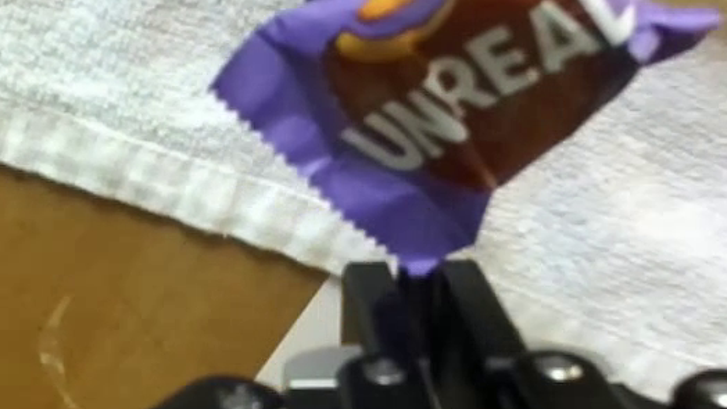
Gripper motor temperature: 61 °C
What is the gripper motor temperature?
61 °C
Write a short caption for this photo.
A black gripper holds a purple and brown UNREAL packet above a white towel on a brown surface.
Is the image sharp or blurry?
Somewhat blurry
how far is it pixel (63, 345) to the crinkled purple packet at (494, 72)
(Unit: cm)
~15.9cm
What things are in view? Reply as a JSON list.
["purple and brown packet", "black gripper", "white towel", "brown surface"]
